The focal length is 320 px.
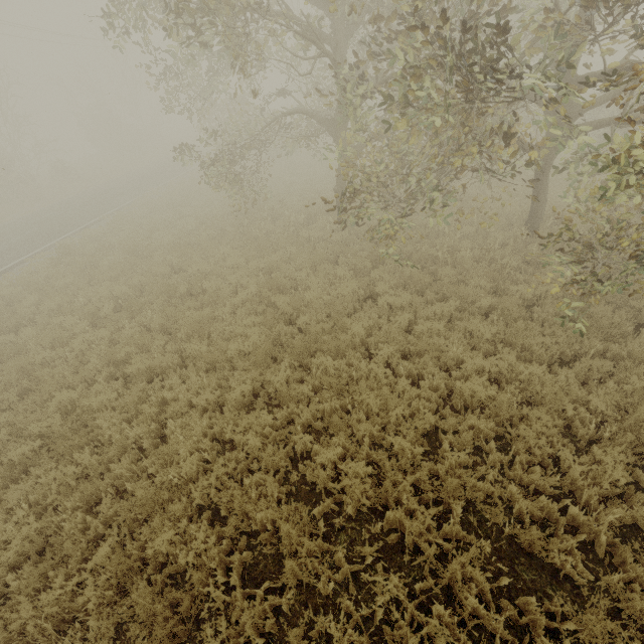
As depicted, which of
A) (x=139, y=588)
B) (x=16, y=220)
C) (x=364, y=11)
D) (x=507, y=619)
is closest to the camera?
(x=507, y=619)

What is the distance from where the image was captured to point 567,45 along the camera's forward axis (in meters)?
5.12

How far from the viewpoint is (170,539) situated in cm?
475

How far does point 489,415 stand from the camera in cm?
563

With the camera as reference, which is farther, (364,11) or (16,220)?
(16,220)

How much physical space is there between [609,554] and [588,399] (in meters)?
2.48

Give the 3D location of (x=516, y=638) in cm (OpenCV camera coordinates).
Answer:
(219, 356, 362)

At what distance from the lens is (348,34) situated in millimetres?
10094

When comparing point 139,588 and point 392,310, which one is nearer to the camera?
point 139,588

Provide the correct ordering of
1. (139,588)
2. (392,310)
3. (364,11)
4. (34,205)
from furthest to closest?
(34,205), (364,11), (392,310), (139,588)

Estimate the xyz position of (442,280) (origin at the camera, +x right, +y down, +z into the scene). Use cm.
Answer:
(354, -123, 949)

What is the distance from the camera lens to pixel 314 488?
17.1 ft

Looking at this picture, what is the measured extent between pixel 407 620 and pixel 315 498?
1875 millimetres

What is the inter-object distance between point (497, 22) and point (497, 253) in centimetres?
631

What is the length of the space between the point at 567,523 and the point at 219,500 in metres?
5.03

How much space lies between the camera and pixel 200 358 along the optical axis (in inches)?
295

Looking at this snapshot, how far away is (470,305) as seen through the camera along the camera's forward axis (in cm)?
802

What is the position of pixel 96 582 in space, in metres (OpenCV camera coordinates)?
(-3.08, 3.55, 4.39)

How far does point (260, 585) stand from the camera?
14.1 feet

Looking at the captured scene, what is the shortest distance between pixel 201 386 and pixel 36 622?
3846 mm

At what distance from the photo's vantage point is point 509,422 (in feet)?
17.4

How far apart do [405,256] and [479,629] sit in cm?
900
